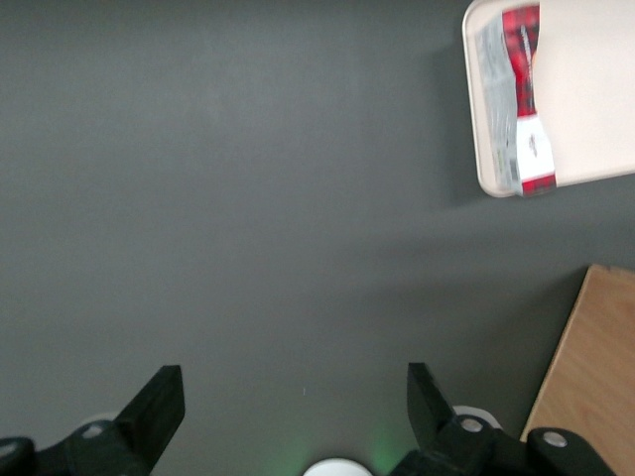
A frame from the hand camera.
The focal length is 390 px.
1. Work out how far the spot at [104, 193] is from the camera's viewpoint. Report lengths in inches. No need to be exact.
around 23 in
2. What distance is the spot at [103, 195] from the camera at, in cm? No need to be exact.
around 59 cm
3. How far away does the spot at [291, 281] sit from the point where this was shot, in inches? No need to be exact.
around 24 in
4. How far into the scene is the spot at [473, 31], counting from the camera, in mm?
around 516 mm
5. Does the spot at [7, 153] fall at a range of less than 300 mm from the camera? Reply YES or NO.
NO
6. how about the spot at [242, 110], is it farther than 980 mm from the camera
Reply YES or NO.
NO
